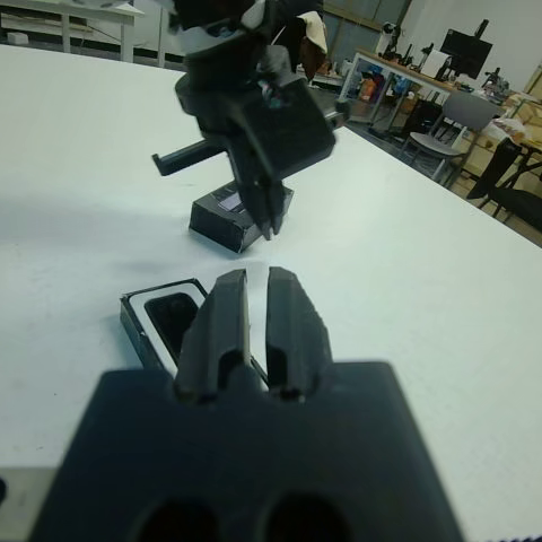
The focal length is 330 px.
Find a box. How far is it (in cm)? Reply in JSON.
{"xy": [219, 217], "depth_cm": 27.8}
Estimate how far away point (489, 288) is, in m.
0.37
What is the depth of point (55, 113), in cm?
41.2
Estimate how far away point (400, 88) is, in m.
4.65
